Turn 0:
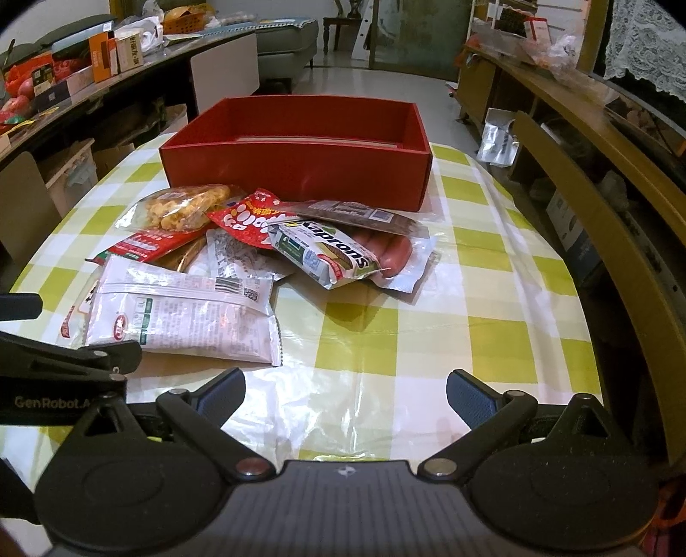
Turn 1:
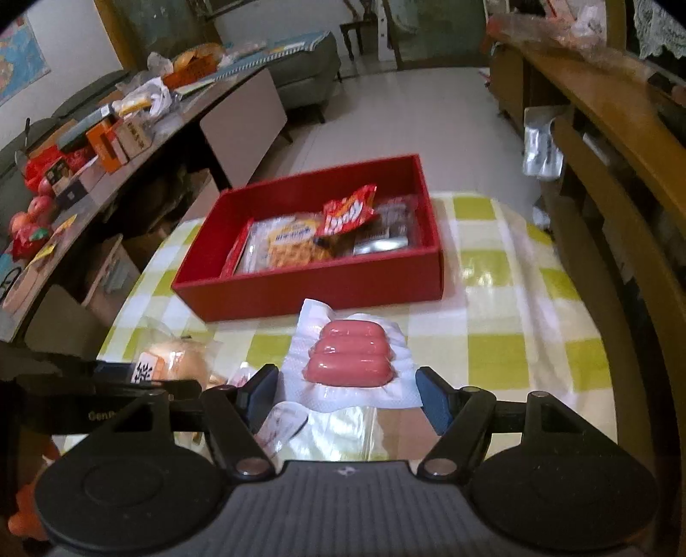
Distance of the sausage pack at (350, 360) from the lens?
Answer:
139mm
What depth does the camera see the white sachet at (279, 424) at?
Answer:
260mm
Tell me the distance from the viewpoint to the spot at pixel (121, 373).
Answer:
196mm
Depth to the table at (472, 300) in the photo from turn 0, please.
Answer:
246mm
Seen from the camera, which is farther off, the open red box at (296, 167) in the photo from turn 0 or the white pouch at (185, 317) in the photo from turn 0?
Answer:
The open red box
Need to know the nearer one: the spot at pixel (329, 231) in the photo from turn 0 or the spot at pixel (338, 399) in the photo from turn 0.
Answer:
The spot at pixel (338, 399) in the photo from turn 0
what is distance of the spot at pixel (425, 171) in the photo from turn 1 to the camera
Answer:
924mm
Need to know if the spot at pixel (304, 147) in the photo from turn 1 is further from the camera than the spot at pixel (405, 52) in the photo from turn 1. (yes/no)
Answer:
No
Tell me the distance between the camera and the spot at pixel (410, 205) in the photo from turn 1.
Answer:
365mm
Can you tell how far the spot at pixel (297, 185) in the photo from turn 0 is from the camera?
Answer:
305mm
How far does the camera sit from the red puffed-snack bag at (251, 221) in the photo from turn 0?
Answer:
260mm
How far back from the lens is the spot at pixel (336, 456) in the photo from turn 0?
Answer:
170mm
